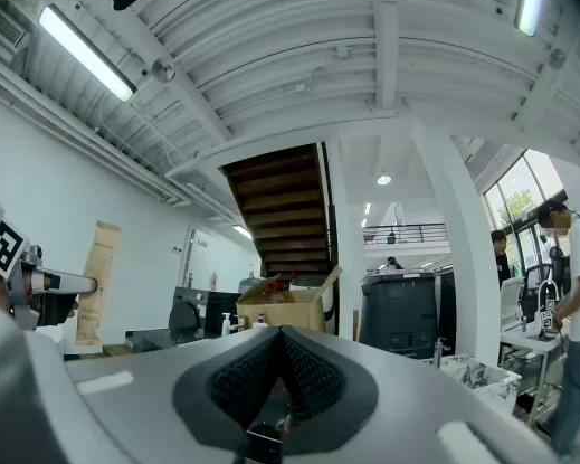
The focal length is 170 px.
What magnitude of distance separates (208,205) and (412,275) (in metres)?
2.988

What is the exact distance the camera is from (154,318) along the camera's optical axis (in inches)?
79.33

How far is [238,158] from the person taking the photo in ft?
6.044

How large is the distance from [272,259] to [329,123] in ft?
7.612

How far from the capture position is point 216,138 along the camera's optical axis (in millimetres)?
1626

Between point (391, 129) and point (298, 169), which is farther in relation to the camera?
point (298, 169)

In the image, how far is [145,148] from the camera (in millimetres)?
1771

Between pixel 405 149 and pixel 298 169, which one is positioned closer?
pixel 298 169

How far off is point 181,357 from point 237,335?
0.036 metres

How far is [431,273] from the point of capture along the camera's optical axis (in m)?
1.002

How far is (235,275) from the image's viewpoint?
13.012 feet

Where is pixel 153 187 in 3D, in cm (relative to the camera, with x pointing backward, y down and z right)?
(-221.2, -75.3, -215.1)

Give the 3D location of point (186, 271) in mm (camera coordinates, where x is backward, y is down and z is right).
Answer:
(-2736, 695, -1909)

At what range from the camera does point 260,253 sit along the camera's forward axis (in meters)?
2.973

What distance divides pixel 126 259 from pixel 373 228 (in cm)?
725.1

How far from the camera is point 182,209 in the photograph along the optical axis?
285.6 cm

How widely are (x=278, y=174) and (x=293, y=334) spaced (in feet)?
7.363

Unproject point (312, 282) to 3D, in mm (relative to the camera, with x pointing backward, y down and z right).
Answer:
(-1835, 563, 255)

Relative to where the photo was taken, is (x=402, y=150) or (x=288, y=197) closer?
(x=288, y=197)

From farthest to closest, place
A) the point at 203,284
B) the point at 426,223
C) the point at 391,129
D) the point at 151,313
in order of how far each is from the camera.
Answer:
the point at 426,223 > the point at 203,284 > the point at 151,313 > the point at 391,129

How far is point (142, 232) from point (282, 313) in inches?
101.26

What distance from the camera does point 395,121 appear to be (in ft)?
4.206

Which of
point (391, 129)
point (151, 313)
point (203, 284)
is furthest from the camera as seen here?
point (203, 284)
